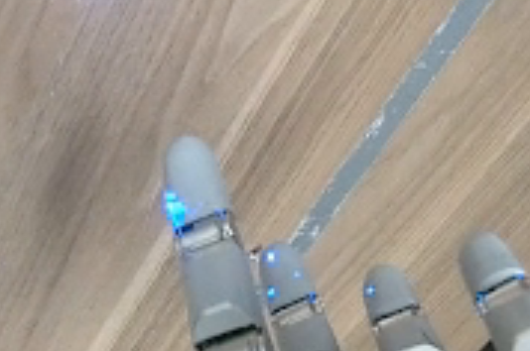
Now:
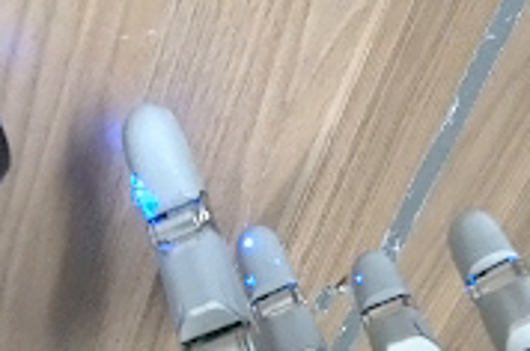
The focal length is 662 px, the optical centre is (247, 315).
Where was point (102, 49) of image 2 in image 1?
[32, 5]
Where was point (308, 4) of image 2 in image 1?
[230, 4]
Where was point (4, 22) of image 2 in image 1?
out of view
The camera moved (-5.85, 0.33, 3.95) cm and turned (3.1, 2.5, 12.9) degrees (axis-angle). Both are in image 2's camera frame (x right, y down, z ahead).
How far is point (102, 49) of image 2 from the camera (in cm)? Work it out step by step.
In image 1: (32, 5)
Lens distortion: small, but non-square pixels can throw off triangulation
Depth by eye ≈ 17.7 cm
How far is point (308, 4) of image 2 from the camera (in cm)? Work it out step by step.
In image 1: (230, 4)
Lens distortion: small, but non-square pixels can throw off triangulation
Depth by eye ≈ 21.1 cm
